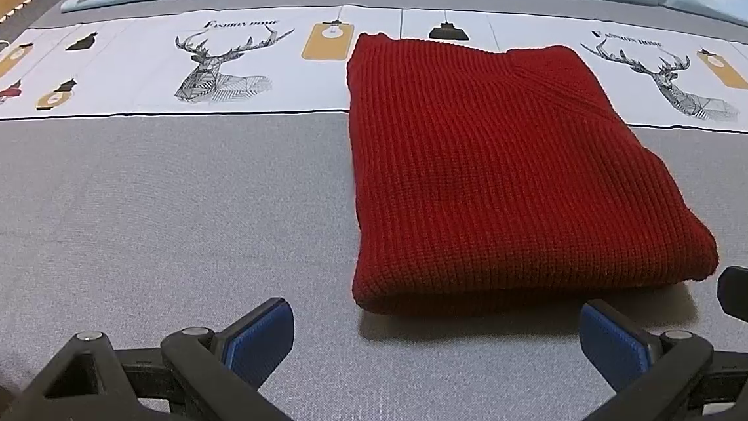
Is the red sweater's width under 90 millimetres? -> No
